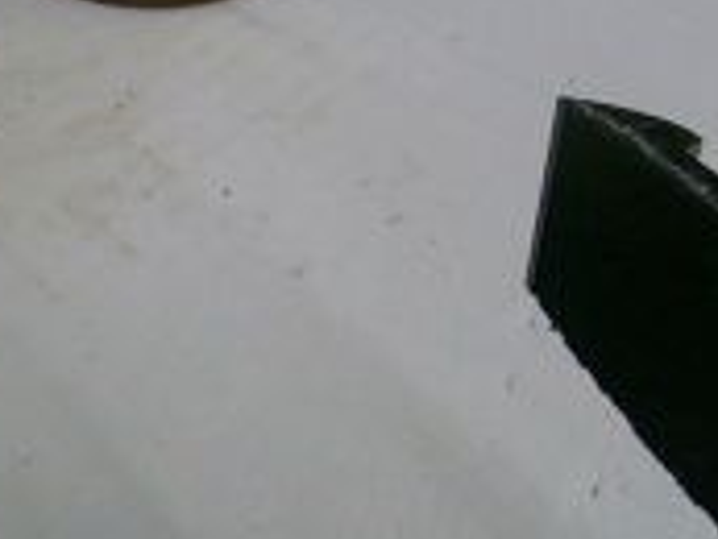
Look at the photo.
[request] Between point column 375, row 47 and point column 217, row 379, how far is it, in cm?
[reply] 13.7 cm.
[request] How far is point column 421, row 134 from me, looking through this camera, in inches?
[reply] 10.5 in.
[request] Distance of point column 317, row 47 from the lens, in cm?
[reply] 28.7 cm.
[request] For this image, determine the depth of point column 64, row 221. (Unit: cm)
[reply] 22.2 cm.
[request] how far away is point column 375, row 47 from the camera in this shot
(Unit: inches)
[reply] 11.5 in.
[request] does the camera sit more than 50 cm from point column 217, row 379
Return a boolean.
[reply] False
